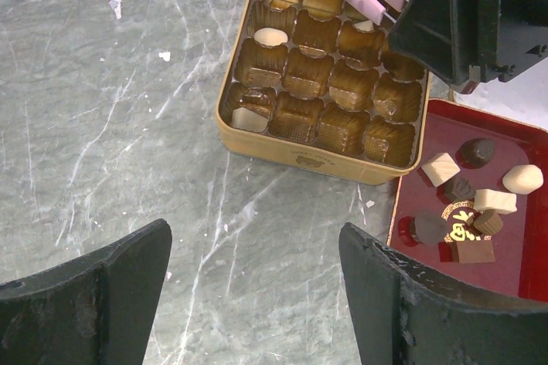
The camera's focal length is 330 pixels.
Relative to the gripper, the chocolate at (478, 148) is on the right.
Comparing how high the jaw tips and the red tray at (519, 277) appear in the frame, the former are higher.
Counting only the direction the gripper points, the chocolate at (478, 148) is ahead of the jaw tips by 16.5 cm.
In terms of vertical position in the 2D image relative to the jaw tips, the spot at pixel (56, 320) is further down.
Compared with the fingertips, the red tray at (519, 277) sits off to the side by 26.1 cm right.
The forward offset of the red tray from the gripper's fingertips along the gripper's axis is 6.2 cm.
